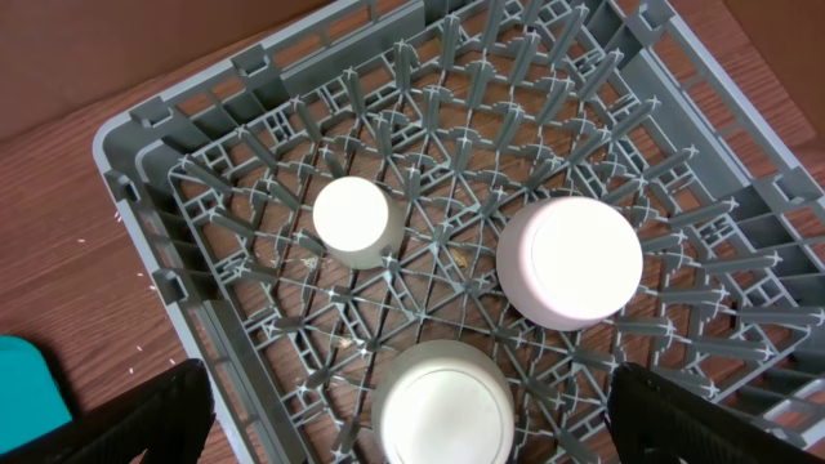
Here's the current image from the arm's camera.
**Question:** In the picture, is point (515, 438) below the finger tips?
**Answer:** yes

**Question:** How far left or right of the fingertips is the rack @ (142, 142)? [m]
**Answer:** 0.242 m to the left

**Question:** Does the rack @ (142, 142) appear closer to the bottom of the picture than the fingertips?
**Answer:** no

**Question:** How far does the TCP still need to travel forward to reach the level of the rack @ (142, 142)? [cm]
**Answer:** 29.9 cm

